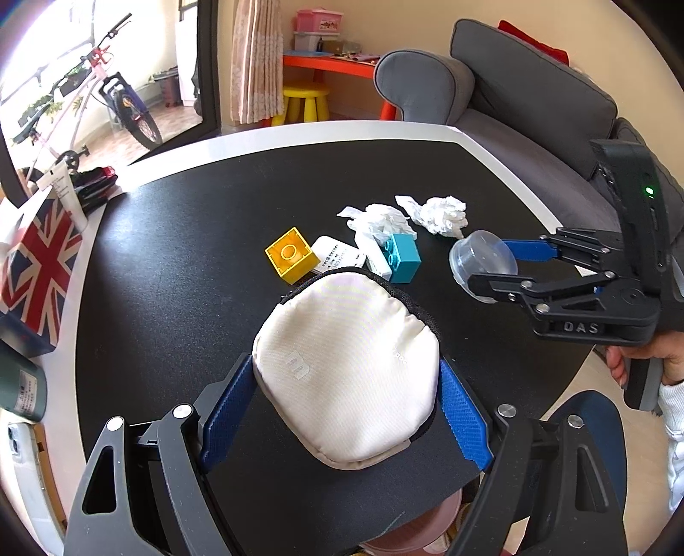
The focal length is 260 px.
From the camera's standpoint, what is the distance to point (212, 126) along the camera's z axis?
111.8 cm

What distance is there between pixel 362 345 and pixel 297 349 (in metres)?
0.028

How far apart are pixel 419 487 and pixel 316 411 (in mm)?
116

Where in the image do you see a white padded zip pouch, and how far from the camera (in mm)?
[346,377], 104 mm

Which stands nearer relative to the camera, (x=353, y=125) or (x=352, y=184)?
(x=352, y=184)

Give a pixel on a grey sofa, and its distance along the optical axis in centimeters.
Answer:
(513, 107), 70.8 centimeters

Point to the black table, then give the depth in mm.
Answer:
(171, 257), 215 mm

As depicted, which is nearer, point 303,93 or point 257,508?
point 257,508

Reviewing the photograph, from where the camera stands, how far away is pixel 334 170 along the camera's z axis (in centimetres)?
31.9

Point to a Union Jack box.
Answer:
[39, 265]

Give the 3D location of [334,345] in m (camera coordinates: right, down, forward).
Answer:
(-0.005, 0.023, 0.109)

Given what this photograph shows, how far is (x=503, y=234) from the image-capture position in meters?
0.300

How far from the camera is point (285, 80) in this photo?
110.6 cm

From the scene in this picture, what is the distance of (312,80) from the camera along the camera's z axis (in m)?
1.282

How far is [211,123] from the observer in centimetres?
109.7

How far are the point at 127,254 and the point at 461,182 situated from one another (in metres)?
0.456

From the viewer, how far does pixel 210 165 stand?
304 millimetres

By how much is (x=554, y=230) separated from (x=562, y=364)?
0.263 meters

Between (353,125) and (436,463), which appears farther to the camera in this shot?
(353,125)

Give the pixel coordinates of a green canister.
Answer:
(22, 385)

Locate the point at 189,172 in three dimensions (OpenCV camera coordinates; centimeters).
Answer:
(-21.6, -16.4, 29.2)

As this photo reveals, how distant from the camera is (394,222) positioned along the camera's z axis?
0.233m
